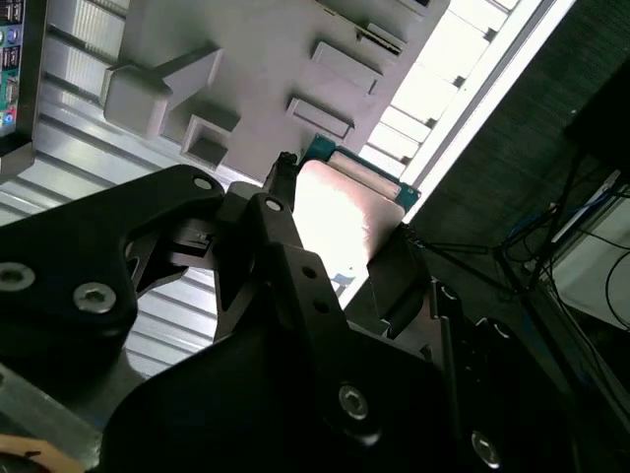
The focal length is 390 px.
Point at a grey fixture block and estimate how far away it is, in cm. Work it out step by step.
Location: (331, 58)
Edge pixels: (315, 50), (376, 85)
Size in the image = √((376 − 315)² + (85 − 50)²) = 70 px
Actual size ≈ 5.5 cm
Depth = focal length × actual size ÷ size in the image = 390 × 5.5 ÷ 70 = 30.6 cm
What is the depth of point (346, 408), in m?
0.060
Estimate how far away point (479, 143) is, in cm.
119.6
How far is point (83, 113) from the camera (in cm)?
35.4
